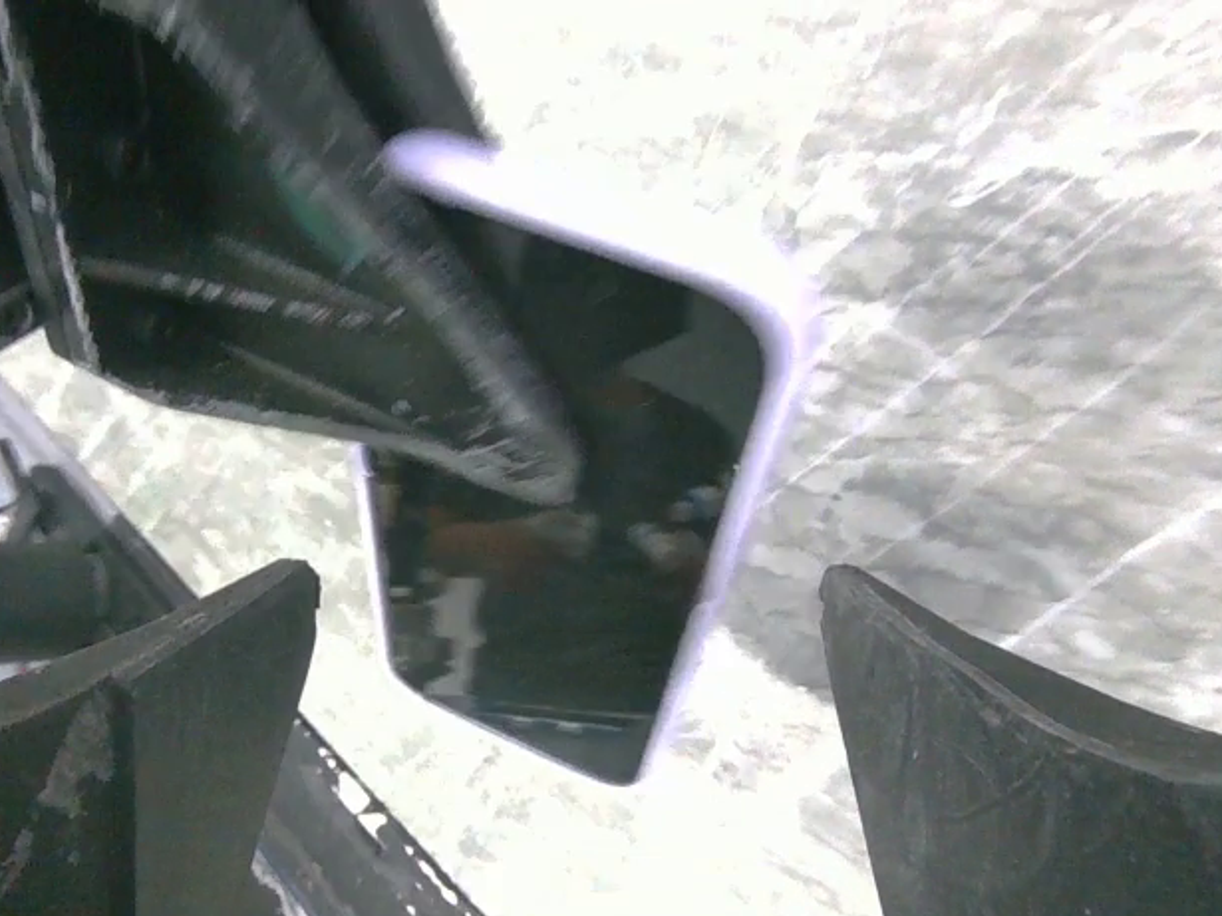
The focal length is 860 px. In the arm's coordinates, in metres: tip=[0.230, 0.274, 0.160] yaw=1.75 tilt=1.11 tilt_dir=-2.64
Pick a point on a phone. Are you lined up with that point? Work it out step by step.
Phone: at (543, 601)
Where the gripper would land if lowered vertically: (587, 581)
Error right in the picture ≈ -0.012 m
Error up in the picture ≈ -0.003 m
Picture right, in the arm's axes = (cos(yaw), sin(yaw)) = (cos(1.75), sin(1.75)) = (-0.178, 0.984)
Picture up, in the arm's axes = (-sin(yaw), cos(yaw)) = (-0.984, -0.178)
Move = error right × picture right + error up × picture up = -0.012 × (-0.178, 0.984) + (-0.003) × (-0.984, -0.178) = (0.005, -0.011) m
New position = tip + move = (0.230, 0.274) + (0.005, -0.011) = (0.235, 0.263) m
Length of the move = √(0.005² + (-0.011)²) = 0.012 m
Lined up (within 0.02 m)? 0.012 < 0.02, so yes
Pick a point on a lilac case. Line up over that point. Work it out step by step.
Lilac case: at (666, 239)
Where the gripper would land if lowered vertically: (587, 581)
Error right in the picture ≈ 0.036 m
Error up in the picture ≈ 0.044 m
Picture right, in the arm's axes = (cos(yaw), sin(yaw)) = (cos(1.75), sin(1.75)) = (-0.178, 0.984)
Picture up, in the arm's axes = (-sin(yaw), cos(yaw)) = (-0.984, -0.178)
Move = error right × picture right + error up × picture up = 0.036 × (-0.178, 0.984) + 0.044 × (-0.984, -0.178) = (-0.050, 0.028) m
New position = tip + move = (0.230, 0.274) + (-0.050, 0.028) = (0.180, 0.302) m
Length of the move = √((-0.050)² + 0.028²) = 0.057 m
Lined up before the move (within 0.02 m)? 0.057 ≥ 0.02, so no
